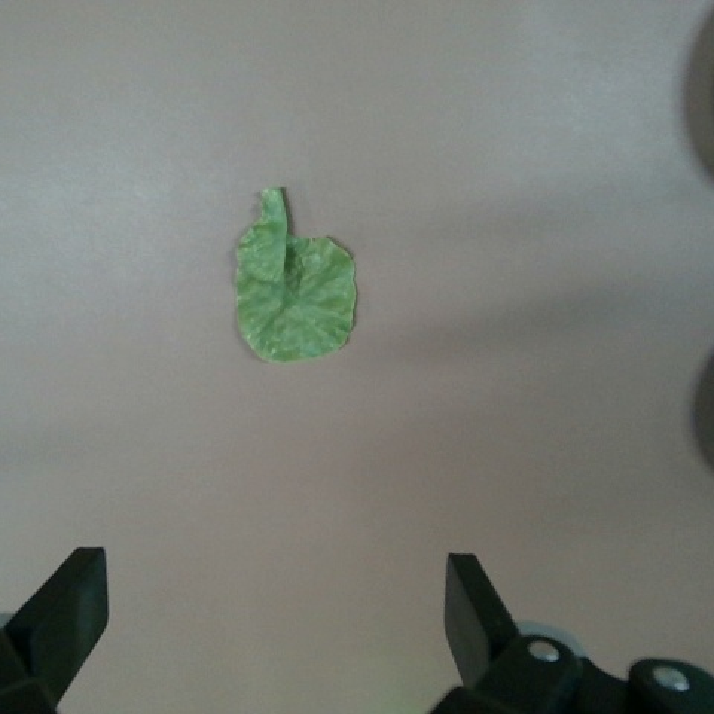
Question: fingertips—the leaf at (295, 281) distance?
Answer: 36.5 cm.

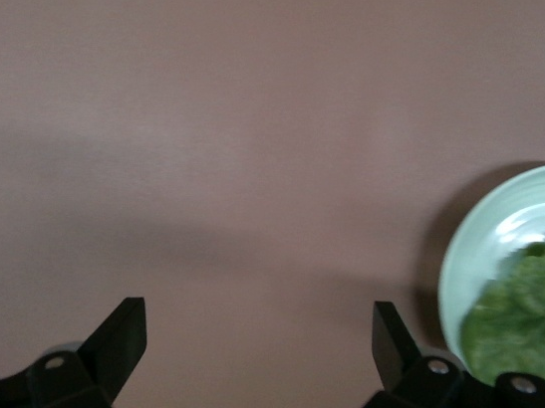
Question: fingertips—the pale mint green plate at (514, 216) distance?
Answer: 23.6 cm.

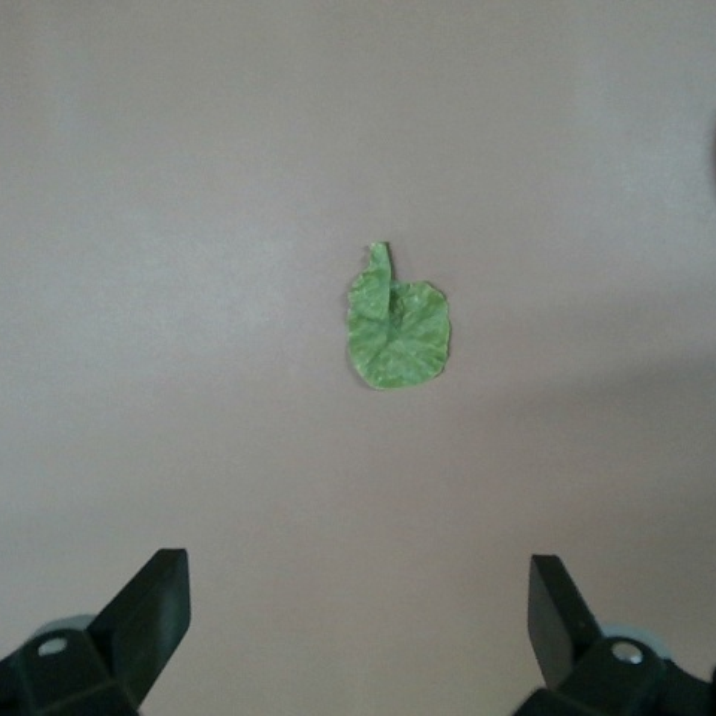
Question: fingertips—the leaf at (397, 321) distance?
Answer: 43.6 cm.

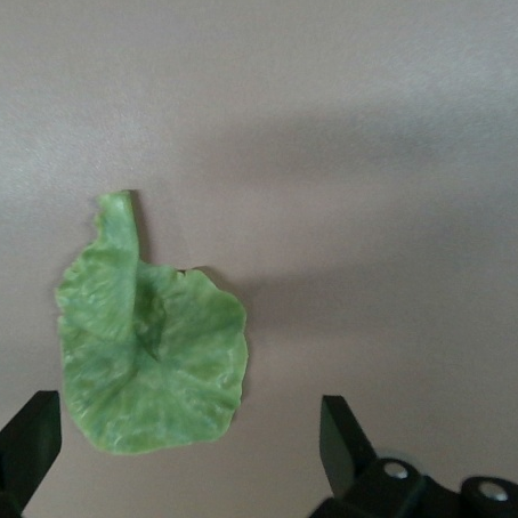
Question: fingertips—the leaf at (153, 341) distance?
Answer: 8.4 cm.

